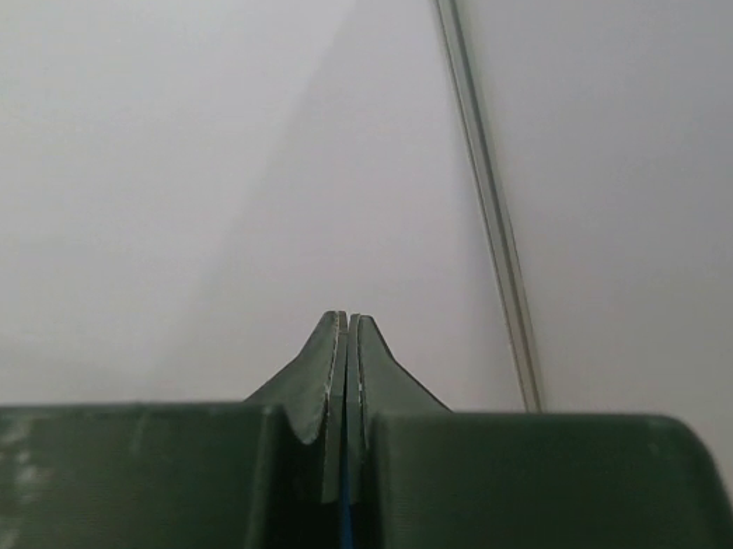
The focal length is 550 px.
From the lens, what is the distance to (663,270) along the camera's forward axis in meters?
0.484

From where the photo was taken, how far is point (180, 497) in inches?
1.23

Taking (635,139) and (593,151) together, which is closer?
(635,139)

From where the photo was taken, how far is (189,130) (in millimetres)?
694

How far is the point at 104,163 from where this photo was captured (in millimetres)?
688

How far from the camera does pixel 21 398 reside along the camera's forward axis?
0.779 meters

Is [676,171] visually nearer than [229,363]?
Yes

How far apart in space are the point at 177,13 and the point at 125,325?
0.423 m

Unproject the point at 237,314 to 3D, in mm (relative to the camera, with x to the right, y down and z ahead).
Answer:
(-188, 58, 797)

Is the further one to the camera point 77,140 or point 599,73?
point 77,140

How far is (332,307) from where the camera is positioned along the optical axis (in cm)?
82.1

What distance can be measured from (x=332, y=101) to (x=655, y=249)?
43.0 centimetres

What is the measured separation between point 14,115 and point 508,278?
0.696m

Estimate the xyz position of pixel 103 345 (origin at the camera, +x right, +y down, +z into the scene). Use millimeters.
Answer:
(-375, 101, 775)

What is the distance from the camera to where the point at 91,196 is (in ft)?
2.298

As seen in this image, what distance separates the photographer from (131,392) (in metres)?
0.808

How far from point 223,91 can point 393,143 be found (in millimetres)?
233

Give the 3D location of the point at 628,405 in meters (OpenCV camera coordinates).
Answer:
(0.295, 0.147, 0.624)

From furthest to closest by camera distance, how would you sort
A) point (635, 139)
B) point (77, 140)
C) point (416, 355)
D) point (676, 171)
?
1. point (416, 355)
2. point (77, 140)
3. point (635, 139)
4. point (676, 171)

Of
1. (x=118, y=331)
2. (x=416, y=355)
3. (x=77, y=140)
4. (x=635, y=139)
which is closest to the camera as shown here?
(x=635, y=139)

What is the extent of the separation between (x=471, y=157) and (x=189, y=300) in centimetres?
44.8

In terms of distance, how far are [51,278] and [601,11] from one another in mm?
717

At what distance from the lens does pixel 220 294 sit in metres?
0.782
